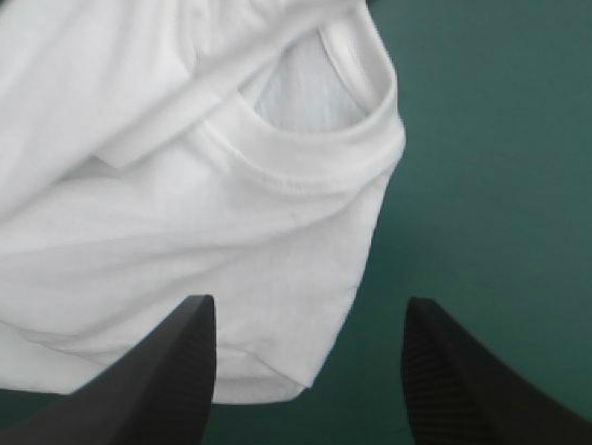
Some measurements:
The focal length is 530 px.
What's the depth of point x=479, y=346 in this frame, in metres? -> It's about 0.097 metres away.
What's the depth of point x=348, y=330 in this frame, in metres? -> It's about 0.239 metres away.
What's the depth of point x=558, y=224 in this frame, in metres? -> It's about 0.231 metres away.
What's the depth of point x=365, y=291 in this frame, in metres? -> It's about 0.238 metres away.
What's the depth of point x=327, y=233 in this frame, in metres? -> It's about 0.235 metres away.
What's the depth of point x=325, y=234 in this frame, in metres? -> It's about 0.235 metres away.
